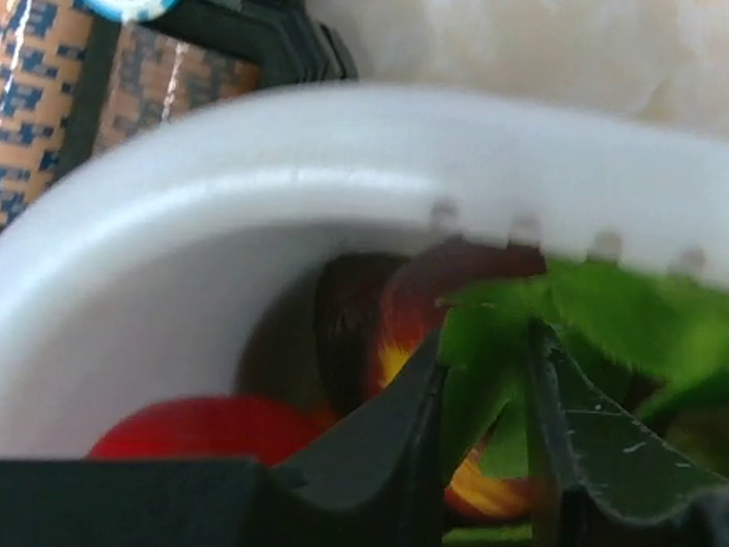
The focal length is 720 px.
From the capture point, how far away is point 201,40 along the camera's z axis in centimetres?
20.8

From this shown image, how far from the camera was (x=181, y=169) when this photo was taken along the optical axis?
0.11 m

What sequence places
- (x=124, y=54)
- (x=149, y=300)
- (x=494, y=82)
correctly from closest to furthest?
(x=149, y=300) → (x=124, y=54) → (x=494, y=82)

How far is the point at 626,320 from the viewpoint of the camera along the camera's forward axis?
12.5 centimetres

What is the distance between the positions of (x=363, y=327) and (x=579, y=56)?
0.379ft

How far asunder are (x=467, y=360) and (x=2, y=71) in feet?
0.51

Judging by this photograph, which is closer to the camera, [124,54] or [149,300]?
[149,300]

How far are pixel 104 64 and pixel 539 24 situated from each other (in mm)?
133

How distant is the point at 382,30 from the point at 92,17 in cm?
8.8

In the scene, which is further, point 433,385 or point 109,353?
point 109,353

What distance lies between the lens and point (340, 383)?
20.2 centimetres

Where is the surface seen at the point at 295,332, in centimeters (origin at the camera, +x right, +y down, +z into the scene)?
(-2.0, 1.7, 22.5)

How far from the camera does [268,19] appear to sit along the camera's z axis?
0.666 feet

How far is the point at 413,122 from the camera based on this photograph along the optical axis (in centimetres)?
9.9

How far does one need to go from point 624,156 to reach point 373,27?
0.566 ft

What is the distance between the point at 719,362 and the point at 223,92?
0.14 m

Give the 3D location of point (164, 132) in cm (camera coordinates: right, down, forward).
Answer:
(-2.8, -2.1, 11.1)

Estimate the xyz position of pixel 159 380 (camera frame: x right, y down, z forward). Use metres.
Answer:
(-0.042, 0.023, 0.164)

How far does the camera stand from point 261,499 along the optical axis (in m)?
0.04

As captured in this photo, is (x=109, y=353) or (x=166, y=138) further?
(x=109, y=353)

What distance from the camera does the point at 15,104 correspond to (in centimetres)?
21.3

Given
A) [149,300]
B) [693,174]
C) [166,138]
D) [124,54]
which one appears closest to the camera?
[693,174]

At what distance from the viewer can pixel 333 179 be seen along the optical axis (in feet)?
0.34
